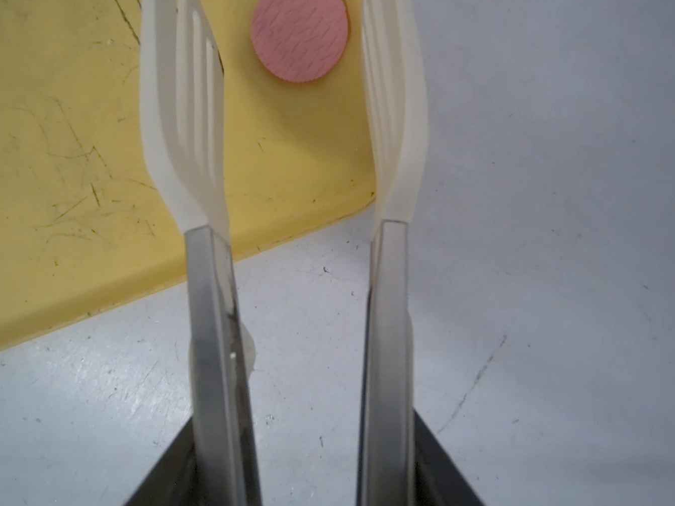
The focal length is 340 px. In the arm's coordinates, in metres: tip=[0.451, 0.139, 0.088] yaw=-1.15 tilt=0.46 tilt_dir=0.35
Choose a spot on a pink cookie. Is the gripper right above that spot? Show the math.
Pink cookie: pixel (299, 23)
Where the gripper would land: (301, 335)
Offset right in the image ~ -0.003 m
Offset up in the image ~ 0.134 m
Image right, in the arm's axes = (cos(yaw), sin(yaw)) = (cos(-1.15), sin(-1.15)) = (0.408, -0.913)
Image up, in the arm's axes = (-sin(yaw), cos(yaw)) = (0.913, 0.408)
Move = offset right * image right + offset up * image up = -0.003 * (0.408, -0.913) + 0.134 * (0.913, 0.408) = (0.121, 0.057) m
Goal = tip + move = (0.451, 0.139) + (0.121, 0.057) = (0.572, 0.196) m
Distance to move = sqrt(0.121**2 + 0.057**2) = 0.134 m
Lined up (within 0.02 m)? 0.134 >= 0.02, so no
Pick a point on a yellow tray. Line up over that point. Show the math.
Yellow tray: pixel (4, 225)
Where the gripper would land: (301, 335)
Offset right in the image ~ -0.140 m
Offset up in the image ~ 0.050 m
Image right, in the arm's axes = (cos(yaw), sin(yaw)) = (cos(-1.15), sin(-1.15)) = (0.408, -0.913)
Image up, in the arm's axes = (-sin(yaw), cos(yaw)) = (0.913, 0.408)
Move = offset right * image right + offset up * image up = -0.140 * (0.408, -0.913) + 0.050 * (0.913, 0.408) = (-0.011, 0.148) m
Goal = tip + move = (0.451, 0.139) + (-0.011, 0.148) = (0.440, 0.287) m
Distance to move = sqrt((-0.011)**2 + 0.148**2) = 0.148 m
Lined up before the move (within 0.02 m)? 0.148 >= 0.02, so no
